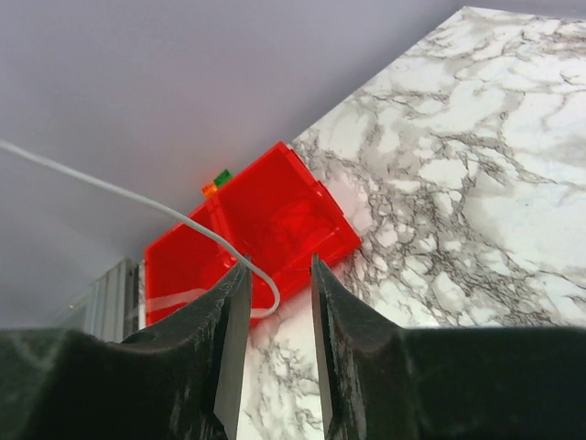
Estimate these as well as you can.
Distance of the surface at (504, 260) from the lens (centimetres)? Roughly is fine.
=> Depth: 31 centimetres.
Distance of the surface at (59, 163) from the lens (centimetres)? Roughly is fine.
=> Depth: 55 centimetres.
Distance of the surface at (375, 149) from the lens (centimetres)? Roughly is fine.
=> Depth: 48 centimetres.
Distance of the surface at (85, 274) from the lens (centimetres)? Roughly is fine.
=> Depth: 67 centimetres.
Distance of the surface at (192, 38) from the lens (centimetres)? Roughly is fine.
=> Depth: 51 centimetres.
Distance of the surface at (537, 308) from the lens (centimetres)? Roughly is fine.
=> Depth: 27 centimetres.
